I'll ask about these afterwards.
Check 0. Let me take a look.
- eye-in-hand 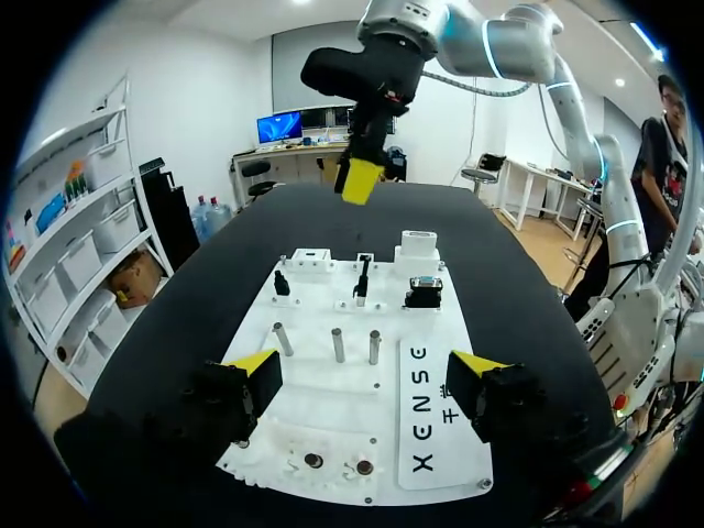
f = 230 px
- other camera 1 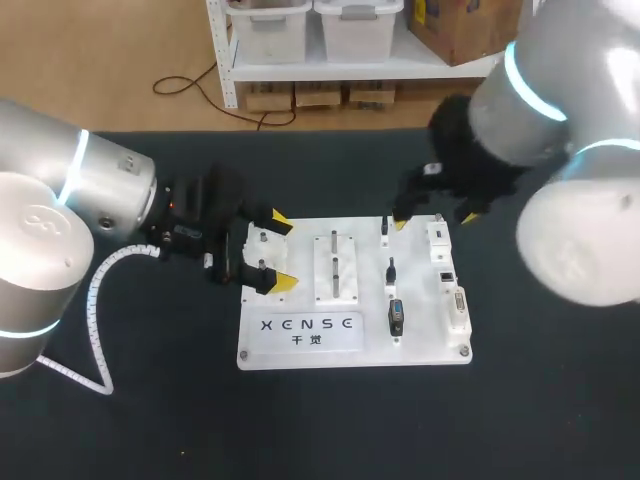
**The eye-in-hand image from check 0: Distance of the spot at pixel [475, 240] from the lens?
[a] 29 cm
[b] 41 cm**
b

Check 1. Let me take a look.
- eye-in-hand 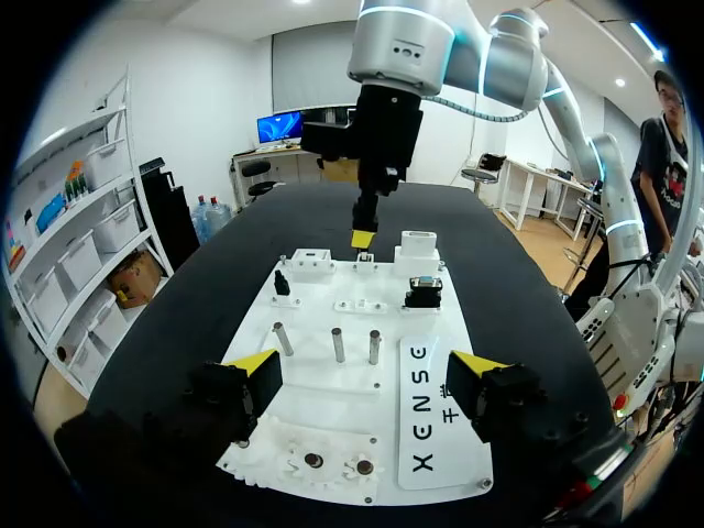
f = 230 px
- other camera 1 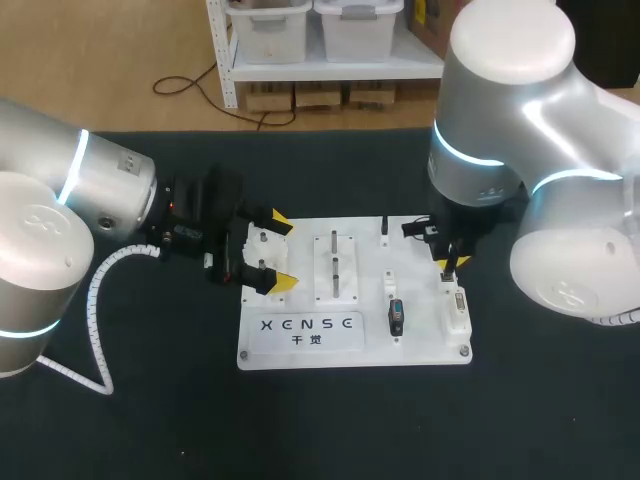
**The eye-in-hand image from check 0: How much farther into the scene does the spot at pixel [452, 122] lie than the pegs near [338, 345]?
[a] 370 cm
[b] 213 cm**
b

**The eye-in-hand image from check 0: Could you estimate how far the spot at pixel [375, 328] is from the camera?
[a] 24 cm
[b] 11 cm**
a

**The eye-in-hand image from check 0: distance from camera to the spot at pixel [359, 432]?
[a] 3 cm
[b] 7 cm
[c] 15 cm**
c

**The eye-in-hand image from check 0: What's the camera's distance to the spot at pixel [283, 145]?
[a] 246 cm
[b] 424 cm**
a

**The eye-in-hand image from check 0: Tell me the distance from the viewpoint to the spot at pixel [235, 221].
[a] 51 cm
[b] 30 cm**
a

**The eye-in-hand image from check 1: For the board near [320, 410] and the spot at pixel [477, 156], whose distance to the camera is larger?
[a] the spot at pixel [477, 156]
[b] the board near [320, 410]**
a

